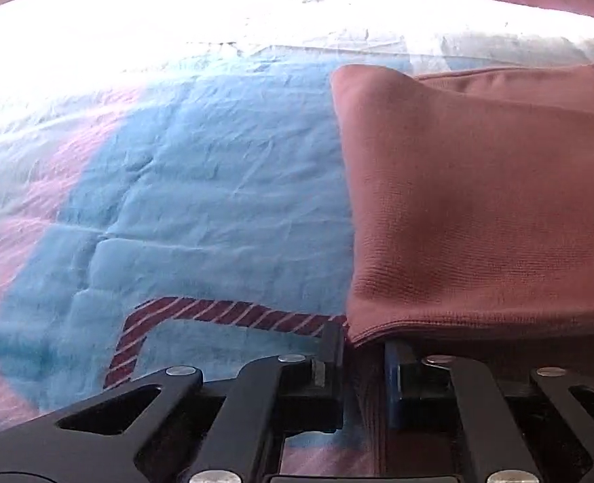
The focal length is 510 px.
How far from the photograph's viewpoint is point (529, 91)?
24.8cm

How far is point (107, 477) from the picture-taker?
0.225 feet

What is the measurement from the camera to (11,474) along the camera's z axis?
68 mm

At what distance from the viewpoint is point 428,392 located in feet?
0.324

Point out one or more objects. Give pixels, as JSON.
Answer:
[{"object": "small pink shirt", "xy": [569, 187]}]
